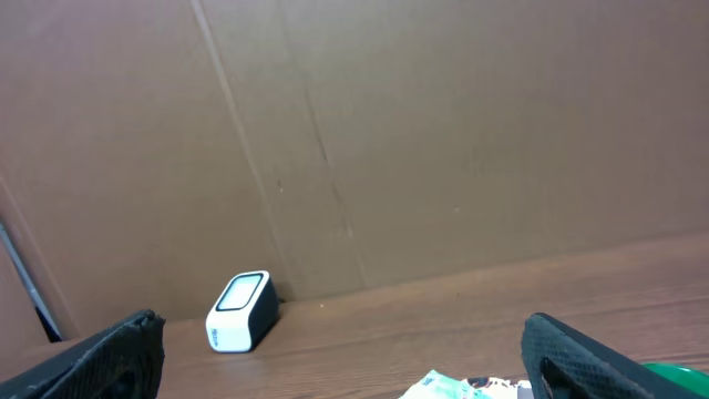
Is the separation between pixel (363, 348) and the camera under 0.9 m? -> Yes
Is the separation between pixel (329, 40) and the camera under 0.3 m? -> No
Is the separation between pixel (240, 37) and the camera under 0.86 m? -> Yes
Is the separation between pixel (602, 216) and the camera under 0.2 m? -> No
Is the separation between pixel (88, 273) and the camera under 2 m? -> Yes
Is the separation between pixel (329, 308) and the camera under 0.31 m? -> No
